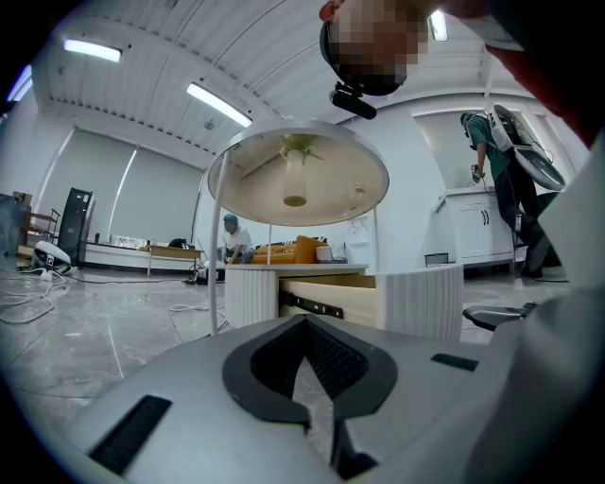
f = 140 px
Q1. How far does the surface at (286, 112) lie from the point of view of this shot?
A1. ~206.3 centimetres

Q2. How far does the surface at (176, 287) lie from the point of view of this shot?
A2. ~92.1 centimetres

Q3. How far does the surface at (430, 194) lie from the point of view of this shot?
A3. ~139.1 centimetres

